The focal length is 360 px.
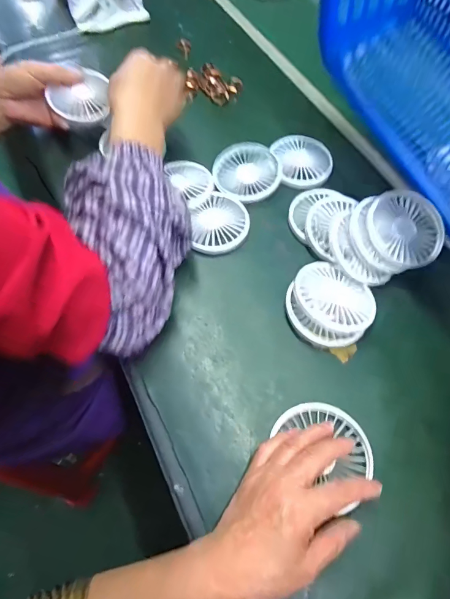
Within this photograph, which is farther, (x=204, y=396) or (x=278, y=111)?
(x=278, y=111)

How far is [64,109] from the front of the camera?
46.5 centimetres

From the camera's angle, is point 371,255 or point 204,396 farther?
point 371,255

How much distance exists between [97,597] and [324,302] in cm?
31.6

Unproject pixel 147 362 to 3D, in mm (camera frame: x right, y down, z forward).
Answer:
(-79, 65, 362)

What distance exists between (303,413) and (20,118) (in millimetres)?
517

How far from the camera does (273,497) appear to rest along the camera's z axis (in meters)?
0.268

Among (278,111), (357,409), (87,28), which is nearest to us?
(357,409)

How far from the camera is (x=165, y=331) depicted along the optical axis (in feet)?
1.244

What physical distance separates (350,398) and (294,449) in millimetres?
91

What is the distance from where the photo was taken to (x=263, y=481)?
0.936 feet

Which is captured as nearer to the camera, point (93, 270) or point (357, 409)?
point (93, 270)

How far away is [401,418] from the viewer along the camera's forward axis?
341 millimetres

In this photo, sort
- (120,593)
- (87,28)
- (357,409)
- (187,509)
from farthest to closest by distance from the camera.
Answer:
(87,28) > (357,409) > (187,509) > (120,593)

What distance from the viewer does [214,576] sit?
25.4 centimetres

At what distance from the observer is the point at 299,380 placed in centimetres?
36.1

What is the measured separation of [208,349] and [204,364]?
0.054 ft

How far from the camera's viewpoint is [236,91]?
0.565 meters

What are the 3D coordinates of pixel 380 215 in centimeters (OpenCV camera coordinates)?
(17.3, -9.3, 39.7)

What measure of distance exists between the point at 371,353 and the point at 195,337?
0.608 ft

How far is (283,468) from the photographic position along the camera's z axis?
0.938 feet

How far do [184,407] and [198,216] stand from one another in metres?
0.225

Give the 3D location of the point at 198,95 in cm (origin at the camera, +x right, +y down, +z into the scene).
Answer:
(-4.2, -32.1, 56.0)
